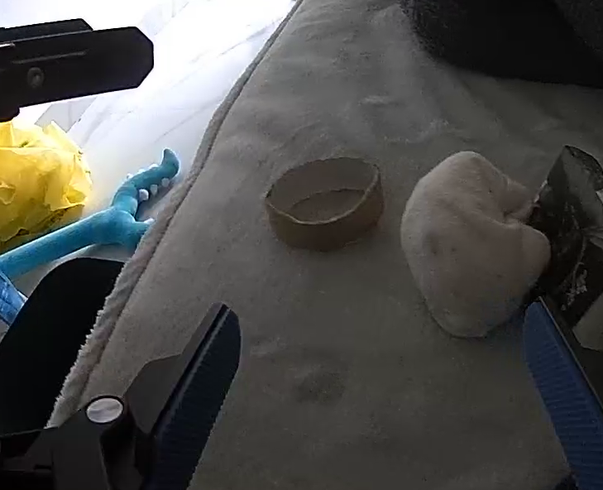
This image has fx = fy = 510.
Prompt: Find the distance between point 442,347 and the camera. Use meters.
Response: 0.181

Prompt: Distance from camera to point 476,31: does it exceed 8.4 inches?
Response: yes

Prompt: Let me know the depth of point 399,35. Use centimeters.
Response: 37.7

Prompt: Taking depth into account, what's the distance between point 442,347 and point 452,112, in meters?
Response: 0.164

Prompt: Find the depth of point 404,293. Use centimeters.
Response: 20.1

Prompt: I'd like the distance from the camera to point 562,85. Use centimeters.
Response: 30.3

